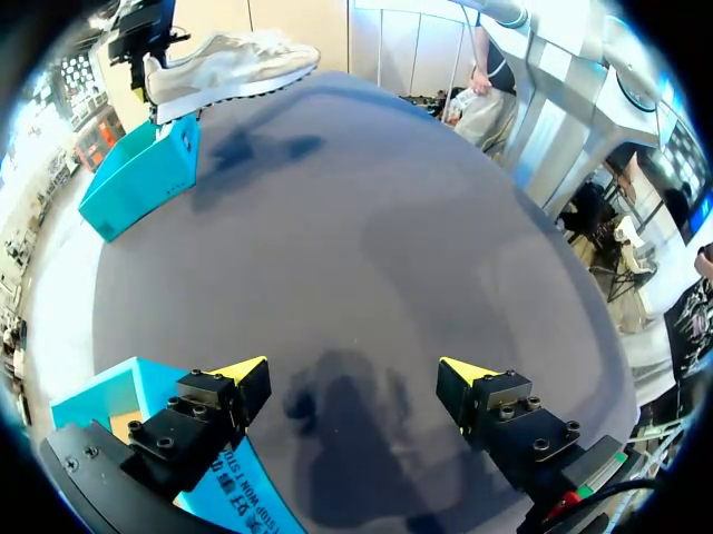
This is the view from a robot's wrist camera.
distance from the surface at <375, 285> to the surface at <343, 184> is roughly 19.4 cm
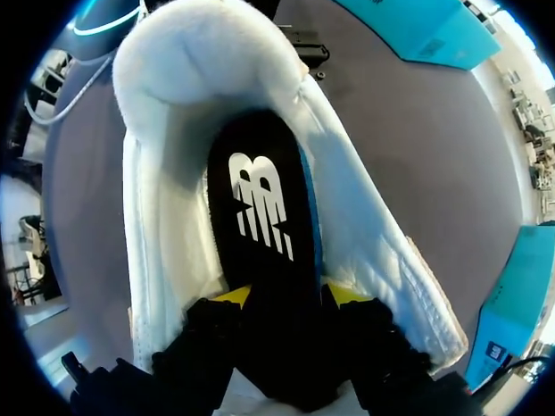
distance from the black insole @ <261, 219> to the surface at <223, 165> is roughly 3.7 cm
